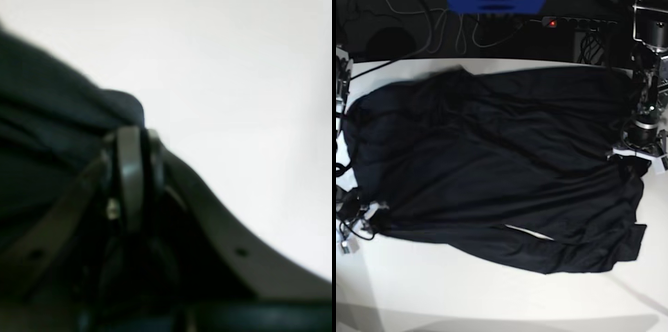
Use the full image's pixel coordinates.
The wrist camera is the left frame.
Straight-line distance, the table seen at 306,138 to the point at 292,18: 3.1 inches.
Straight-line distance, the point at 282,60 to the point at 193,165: 3.4 inches.
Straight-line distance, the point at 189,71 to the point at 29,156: 4.4 inches.
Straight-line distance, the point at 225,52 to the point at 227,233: 5.3 inches.
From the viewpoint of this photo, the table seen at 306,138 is 6.2 inches away.
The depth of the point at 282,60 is 6.4 inches.
